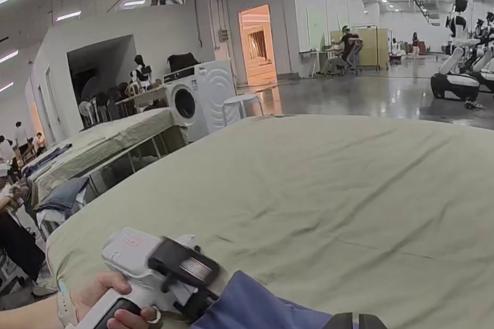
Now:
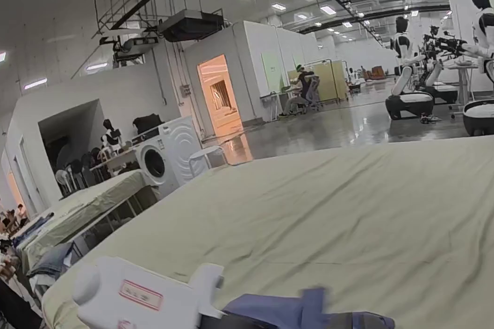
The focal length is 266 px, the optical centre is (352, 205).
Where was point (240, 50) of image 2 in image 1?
[285, 3]
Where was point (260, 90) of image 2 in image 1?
[300, 45]
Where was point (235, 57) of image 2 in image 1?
[279, 9]
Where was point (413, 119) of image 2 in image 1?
[456, 102]
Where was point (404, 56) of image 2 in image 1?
[459, 37]
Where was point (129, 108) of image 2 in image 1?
[164, 46]
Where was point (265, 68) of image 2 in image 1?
[308, 24]
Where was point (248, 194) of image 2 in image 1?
[301, 152]
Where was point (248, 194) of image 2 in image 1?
[301, 151]
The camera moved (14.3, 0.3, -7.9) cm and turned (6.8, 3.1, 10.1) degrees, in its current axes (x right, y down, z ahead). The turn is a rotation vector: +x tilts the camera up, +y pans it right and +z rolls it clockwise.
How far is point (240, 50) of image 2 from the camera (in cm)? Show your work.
Same point in image 1: (285, 3)
Lens distortion: too large to triangulate
Depth ≈ 626.7 cm
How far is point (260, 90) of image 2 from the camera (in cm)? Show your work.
Same point in image 1: (300, 45)
Lens distortion: too large to triangulate
Depth ≈ 684.7 cm
